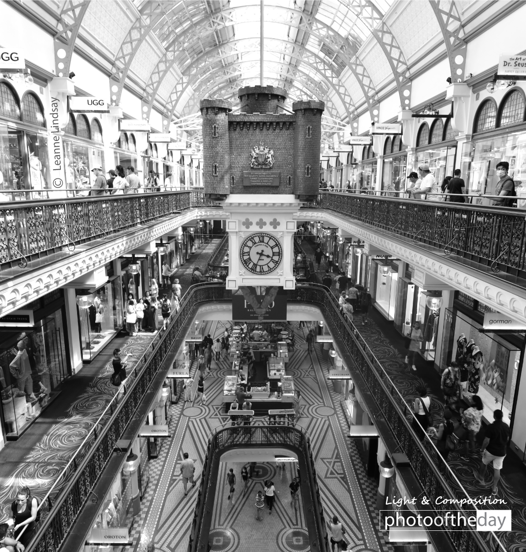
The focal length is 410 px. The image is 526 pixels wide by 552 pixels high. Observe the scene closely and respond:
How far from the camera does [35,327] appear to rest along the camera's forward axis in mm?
7695

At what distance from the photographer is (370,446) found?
14.3m

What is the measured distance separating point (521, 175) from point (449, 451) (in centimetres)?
710

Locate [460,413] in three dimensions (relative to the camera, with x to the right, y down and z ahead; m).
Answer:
(4.39, 3.05, 9.20)

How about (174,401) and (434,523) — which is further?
(174,401)

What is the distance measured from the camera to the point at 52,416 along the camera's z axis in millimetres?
10227

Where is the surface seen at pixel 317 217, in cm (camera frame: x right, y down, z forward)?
(330, -353, 2491)

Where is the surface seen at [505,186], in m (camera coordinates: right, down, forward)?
(4.25, -1.57, 7.27)

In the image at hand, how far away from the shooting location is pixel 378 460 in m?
13.8

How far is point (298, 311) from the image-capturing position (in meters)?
22.2

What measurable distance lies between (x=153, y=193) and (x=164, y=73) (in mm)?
11718

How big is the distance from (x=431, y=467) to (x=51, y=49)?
15.4 meters

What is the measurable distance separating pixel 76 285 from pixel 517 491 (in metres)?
9.76

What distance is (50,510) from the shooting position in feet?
20.5

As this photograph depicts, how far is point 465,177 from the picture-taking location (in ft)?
45.8

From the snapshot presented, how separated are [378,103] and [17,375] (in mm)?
23952

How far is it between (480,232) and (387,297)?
504 inches

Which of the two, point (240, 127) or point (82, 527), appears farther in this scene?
point (240, 127)

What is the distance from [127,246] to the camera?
11.7 m

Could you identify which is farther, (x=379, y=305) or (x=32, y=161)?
(x=379, y=305)

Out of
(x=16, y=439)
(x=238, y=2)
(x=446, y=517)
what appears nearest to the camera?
(x=446, y=517)

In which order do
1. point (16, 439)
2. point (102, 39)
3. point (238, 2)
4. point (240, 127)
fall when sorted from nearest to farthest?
point (16, 439), point (240, 127), point (102, 39), point (238, 2)

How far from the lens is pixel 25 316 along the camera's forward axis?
796 centimetres
